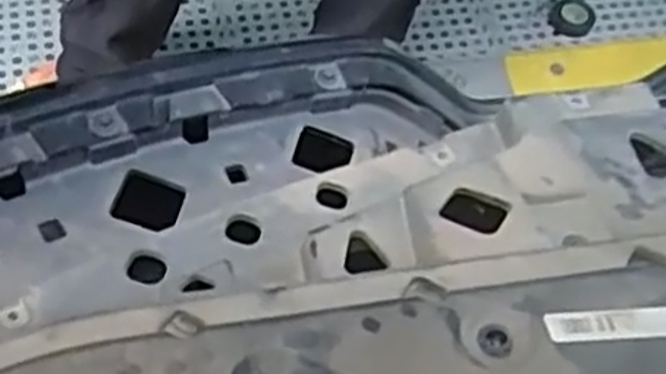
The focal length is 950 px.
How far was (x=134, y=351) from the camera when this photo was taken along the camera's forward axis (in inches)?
15.97

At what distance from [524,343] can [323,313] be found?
0.089 metres

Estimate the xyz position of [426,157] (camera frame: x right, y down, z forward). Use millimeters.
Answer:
(57, -18, 601)

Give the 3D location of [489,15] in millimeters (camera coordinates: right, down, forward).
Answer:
(229, -254, 1424)

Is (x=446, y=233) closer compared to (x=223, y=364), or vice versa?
(x=223, y=364)

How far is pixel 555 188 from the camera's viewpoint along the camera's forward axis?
1.854 feet

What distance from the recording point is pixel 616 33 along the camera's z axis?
4.706 ft

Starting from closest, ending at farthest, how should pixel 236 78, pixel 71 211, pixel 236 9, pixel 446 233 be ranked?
pixel 446 233 < pixel 71 211 < pixel 236 78 < pixel 236 9

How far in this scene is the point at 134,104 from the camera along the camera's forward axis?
593 millimetres

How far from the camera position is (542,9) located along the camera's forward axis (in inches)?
55.96

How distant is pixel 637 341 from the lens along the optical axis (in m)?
0.431

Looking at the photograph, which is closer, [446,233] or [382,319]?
[382,319]

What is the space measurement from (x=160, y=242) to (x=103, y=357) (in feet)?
0.434

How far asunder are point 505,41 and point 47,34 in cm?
65.8

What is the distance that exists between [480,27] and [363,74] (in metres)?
0.788

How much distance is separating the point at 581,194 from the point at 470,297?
0.152 meters

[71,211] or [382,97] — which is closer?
[71,211]

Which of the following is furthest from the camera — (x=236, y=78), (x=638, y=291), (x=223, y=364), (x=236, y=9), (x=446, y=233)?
(x=236, y=9)

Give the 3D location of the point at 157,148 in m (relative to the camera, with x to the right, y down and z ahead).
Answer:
(-0.112, -0.024, 0.601)

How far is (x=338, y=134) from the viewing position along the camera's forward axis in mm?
660

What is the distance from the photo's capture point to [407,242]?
0.513 m

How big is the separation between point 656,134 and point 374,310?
9.66 inches

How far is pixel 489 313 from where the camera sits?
0.438 meters
